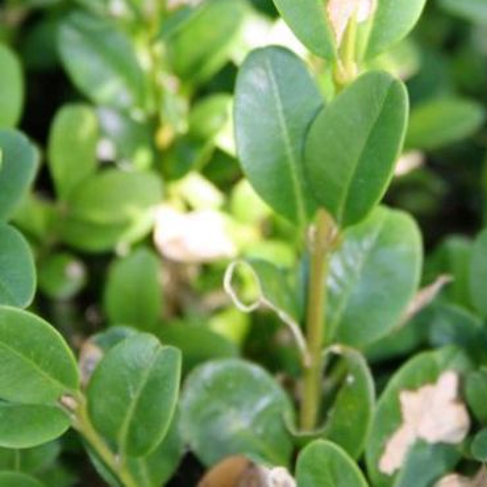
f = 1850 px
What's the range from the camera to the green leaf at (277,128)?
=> 204 mm.
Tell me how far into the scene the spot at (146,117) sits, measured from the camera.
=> 243 mm.
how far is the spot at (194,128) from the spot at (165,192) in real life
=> 10 mm.
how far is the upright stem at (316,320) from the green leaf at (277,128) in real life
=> 23 mm.
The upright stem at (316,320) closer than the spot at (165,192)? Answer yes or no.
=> Yes.
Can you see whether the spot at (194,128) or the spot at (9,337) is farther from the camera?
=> The spot at (194,128).
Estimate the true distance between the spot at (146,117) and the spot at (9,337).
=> 58 mm.
